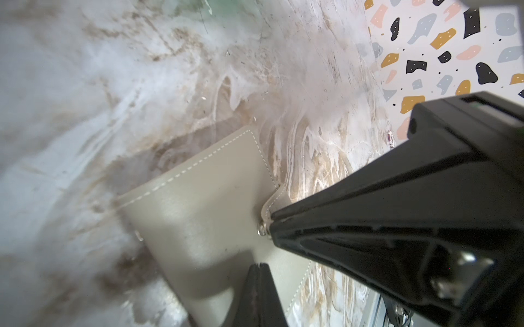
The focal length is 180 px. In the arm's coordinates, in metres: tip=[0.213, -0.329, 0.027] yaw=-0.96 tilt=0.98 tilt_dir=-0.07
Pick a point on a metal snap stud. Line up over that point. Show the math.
Metal snap stud: at (261, 232)
Spot straight below the gripper: (235, 271)
Offset right in the picture ≈ 0.004 m
Offset up in the picture ≈ 0.020 m
Picture right, in the arm's axes = (cos(yaw), sin(yaw)) = (cos(-0.96), sin(-0.96)) = (0.574, -0.819)
Picture up, in the arm's axes = (-sin(yaw), cos(yaw)) = (0.819, 0.574)
Move = offset right × picture right + offset up × picture up = 0.004 × (0.574, -0.819) + 0.020 × (0.819, 0.574) = (0.019, 0.008) m
New position = tip + move = (0.213, -0.329) + (0.019, 0.008) = (0.232, -0.321) m
Length of the move = √(0.019² + 0.008²) = 0.021 m
Lined up before moving (within 0.02 m)? 0.021 ≥ 0.02, so no
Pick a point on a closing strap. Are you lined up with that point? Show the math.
Closing strap: at (271, 202)
Spot straight below the gripper: (235, 271)
Offset right in the picture ≈ 0.011 m
Offset up in the picture ≈ 0.036 m
Picture right, in the arm's axes = (cos(yaw), sin(yaw)) = (cos(-0.96), sin(-0.96)) = (0.574, -0.819)
Picture up, in the arm's axes = (-sin(yaw), cos(yaw)) = (0.819, 0.574)
Move = offset right × picture right + offset up × picture up = 0.011 × (0.574, -0.819) + 0.036 × (0.819, 0.574) = (0.036, 0.012) m
New position = tip + move = (0.213, -0.329) + (0.036, 0.012) = (0.249, -0.317) m
Length of the move = √(0.036² + 0.012²) = 0.038 m
Lined up (within 0.02 m)? 0.038 ≥ 0.02, so no
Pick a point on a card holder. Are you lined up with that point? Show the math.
Card holder: at (204, 203)
Spot straight below the gripper: (235, 271)
Offset right in the picture ≈ -0.030 m
Offset up in the picture ≈ 0.033 m
Picture right, in the arm's axes = (cos(yaw), sin(yaw)) = (cos(-0.96), sin(-0.96)) = (0.574, -0.819)
Picture up, in the arm's axes = (-sin(yaw), cos(yaw)) = (0.819, 0.574)
Move = offset right × picture right + offset up × picture up = -0.030 × (0.574, -0.819) + 0.033 × (0.819, 0.574) = (0.010, 0.044) m
New position = tip + move = (0.213, -0.329) + (0.010, 0.044) = (0.223, -0.285) m
Length of the move = √(0.010² + 0.044²) = 0.045 m
Lined up (within 0.02 m)? 0.045 ≥ 0.02, so no
